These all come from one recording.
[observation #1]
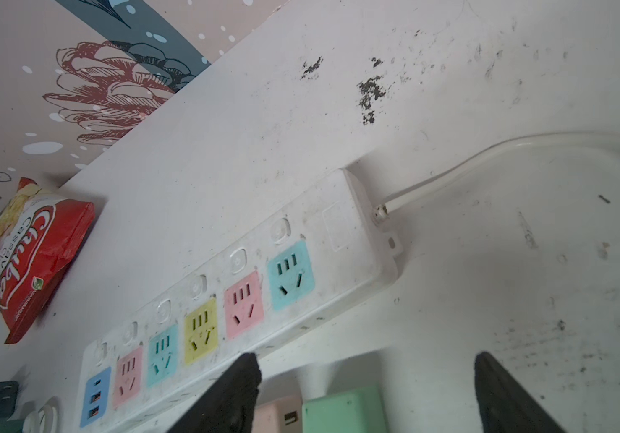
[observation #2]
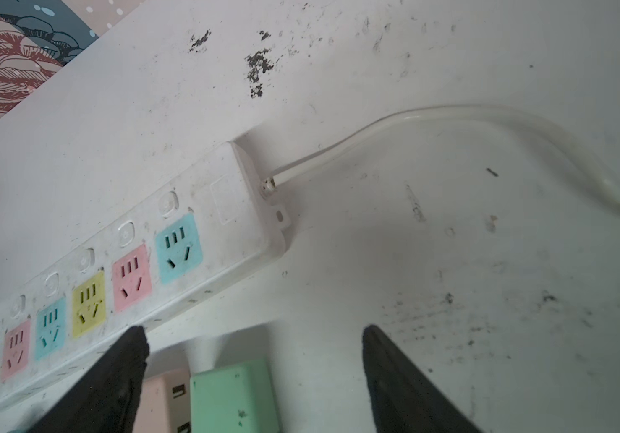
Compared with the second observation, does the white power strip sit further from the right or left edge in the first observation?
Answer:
left
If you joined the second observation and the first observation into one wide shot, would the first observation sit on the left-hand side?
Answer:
yes
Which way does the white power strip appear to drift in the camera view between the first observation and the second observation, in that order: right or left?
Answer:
left
